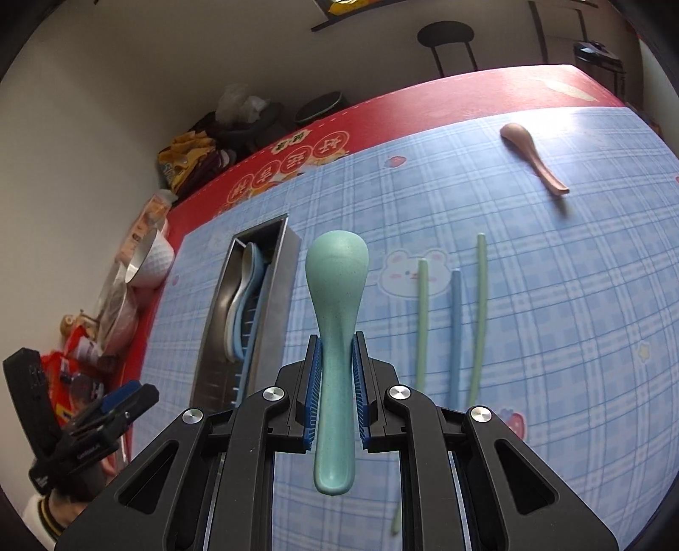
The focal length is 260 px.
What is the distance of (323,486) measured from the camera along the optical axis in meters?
0.068

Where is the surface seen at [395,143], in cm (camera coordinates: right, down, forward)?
(8.5, -19.5, 32.6)

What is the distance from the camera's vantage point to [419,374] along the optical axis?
0.580 feet

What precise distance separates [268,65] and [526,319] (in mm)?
1304

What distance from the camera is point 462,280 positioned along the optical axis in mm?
195

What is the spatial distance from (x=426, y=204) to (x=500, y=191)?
81mm

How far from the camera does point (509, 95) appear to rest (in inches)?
10.57

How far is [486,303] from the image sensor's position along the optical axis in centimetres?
17.6

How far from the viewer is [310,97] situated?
100.2cm

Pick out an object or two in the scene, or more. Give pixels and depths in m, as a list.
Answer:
- metal tray [278, 305]: 0.250 m
- green spoon [337, 296]: 0.128 m
- pink spoon [532, 156]: 0.199 m

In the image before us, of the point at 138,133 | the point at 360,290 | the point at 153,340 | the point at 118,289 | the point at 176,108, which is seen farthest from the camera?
the point at 176,108

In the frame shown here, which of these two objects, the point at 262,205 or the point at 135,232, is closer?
the point at 262,205

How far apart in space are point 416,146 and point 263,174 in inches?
12.07

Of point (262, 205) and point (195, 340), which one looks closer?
point (195, 340)

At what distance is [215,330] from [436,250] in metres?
0.244

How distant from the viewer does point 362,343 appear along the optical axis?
0.362ft

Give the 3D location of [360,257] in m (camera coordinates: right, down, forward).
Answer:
(0.013, -0.012, 0.137)

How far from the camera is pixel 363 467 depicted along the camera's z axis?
0.160 metres
